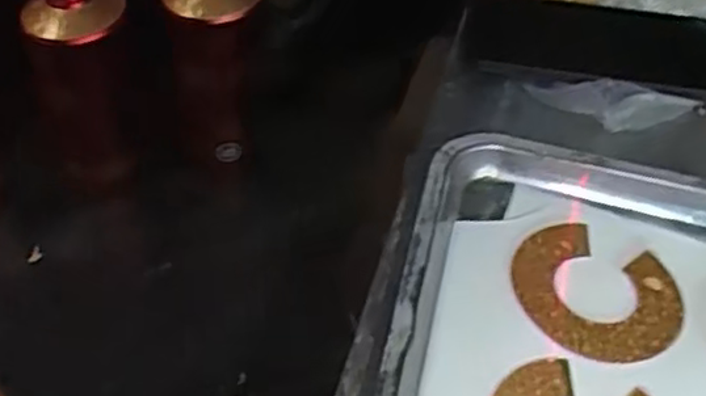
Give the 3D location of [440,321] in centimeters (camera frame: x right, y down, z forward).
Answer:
(4.2, 6.1, 41.4)

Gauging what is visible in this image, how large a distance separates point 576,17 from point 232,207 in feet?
1.020

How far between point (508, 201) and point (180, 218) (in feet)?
1.077

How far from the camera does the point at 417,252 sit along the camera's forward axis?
1.423ft

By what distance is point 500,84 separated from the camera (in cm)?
54.5

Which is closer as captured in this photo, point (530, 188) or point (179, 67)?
point (530, 188)

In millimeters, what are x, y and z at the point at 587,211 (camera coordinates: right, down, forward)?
(130, 7, 484)

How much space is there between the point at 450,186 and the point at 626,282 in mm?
103

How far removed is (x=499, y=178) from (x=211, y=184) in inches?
11.39

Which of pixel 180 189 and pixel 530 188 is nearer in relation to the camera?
pixel 530 188

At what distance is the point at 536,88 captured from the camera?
54.4cm

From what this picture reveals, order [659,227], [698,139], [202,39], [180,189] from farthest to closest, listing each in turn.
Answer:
[180,189] > [202,39] > [698,139] > [659,227]

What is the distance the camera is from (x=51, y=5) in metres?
0.564

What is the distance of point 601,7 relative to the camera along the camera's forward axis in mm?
606

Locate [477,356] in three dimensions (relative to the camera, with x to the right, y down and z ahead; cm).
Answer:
(5.8, 7.6, 40.7)

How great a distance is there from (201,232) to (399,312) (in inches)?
13.51

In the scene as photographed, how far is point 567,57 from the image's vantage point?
0.599 meters

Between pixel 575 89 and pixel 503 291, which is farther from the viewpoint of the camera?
pixel 575 89

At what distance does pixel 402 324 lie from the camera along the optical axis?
1.334 ft

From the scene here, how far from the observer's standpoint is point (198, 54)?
605 millimetres

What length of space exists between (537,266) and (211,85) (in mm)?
300

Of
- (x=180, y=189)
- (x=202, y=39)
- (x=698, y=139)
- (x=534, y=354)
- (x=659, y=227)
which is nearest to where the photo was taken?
(x=534, y=354)

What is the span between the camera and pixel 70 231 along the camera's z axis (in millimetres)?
710
